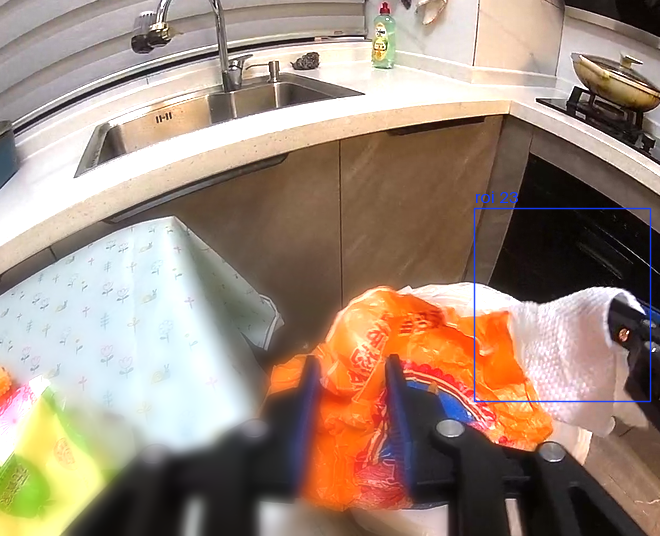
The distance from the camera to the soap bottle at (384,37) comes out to 840 millimetres.
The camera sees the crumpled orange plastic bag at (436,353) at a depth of 124 millimetres.
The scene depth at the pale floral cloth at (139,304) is 306 millimetres.
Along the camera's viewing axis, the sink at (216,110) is 825 millimetres out.
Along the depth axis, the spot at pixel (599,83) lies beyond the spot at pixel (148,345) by 325 millimetres.
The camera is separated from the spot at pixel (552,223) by 755 millimetres.
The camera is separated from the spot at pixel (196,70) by 805 millimetres.
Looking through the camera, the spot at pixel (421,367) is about 118 millimetres away.
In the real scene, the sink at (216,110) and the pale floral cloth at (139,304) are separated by 709 millimetres, point to point.
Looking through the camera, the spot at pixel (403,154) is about 651 millimetres away.
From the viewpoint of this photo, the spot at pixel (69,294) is 323 millimetres away.
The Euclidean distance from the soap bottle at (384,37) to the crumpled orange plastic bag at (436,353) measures 1029 millimetres.
